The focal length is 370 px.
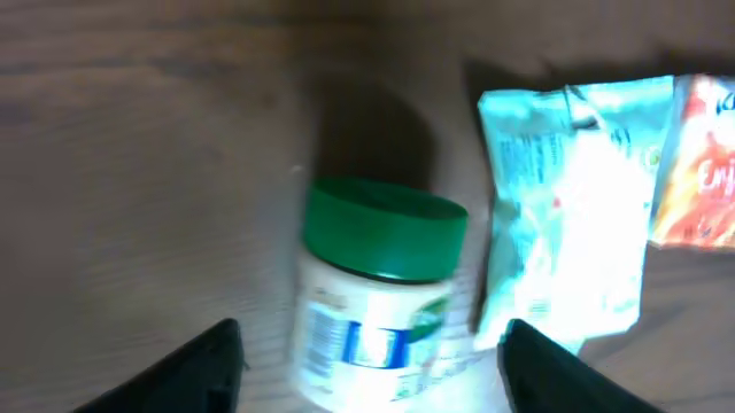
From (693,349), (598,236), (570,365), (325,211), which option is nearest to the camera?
(570,365)

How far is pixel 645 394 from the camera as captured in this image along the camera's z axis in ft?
0.726

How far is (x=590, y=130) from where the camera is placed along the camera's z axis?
0.508ft

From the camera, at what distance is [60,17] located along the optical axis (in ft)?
0.540

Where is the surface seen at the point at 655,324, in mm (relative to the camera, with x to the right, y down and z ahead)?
(162, 67, 210)

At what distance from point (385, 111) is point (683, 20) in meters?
0.146

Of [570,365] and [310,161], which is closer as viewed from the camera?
[570,365]

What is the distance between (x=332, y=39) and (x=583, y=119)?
0.379ft

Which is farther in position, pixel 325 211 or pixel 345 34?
pixel 345 34

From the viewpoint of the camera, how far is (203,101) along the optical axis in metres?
0.175

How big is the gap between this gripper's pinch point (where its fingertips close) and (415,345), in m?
0.048

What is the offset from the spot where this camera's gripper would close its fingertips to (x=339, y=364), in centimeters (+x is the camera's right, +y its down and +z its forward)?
(-1.1, 2.4, 4.3)

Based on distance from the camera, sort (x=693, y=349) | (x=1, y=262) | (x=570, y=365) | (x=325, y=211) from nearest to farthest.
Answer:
1. (x=570, y=365)
2. (x=325, y=211)
3. (x=1, y=262)
4. (x=693, y=349)

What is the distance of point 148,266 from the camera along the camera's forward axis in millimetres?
193

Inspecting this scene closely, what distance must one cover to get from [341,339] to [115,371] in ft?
0.514

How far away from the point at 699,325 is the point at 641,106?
0.144 meters

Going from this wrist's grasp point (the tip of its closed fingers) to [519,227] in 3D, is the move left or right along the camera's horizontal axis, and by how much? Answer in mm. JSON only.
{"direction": "right", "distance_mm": 69}

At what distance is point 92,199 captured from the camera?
0.184 m

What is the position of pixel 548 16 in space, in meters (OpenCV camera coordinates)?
(0.082, -0.088, 0.171)

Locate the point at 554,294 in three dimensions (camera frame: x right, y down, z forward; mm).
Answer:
(88, 42, 178)

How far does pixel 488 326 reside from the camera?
0.196m

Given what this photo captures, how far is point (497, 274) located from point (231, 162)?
0.142m

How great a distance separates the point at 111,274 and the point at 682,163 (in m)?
0.275

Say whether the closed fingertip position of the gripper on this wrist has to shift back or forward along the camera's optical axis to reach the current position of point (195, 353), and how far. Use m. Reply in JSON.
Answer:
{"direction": "back", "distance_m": 0.023}

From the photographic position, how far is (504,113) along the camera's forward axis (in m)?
0.160

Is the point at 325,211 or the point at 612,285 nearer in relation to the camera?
the point at 325,211

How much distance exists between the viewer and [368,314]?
0.434 feet
